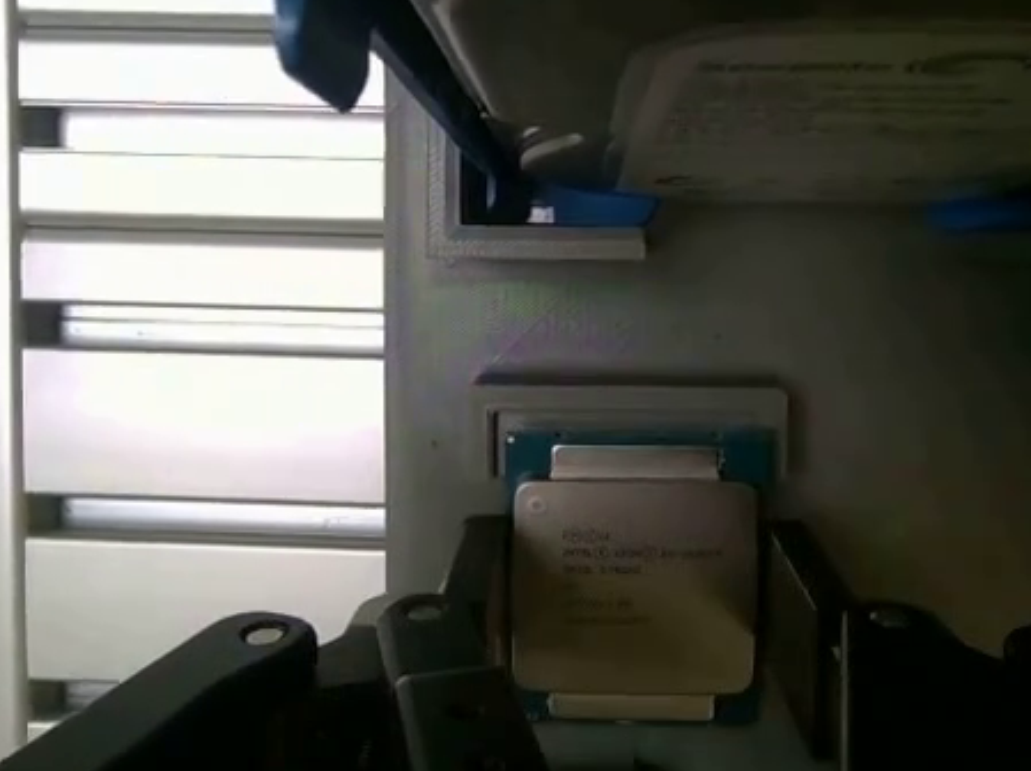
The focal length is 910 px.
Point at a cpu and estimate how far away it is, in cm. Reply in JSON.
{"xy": [634, 586], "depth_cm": 14.5}
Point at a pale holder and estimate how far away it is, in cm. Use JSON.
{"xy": [634, 409], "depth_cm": 16.4}
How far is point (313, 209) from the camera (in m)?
0.179
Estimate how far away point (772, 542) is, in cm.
14.3
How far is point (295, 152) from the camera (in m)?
0.179
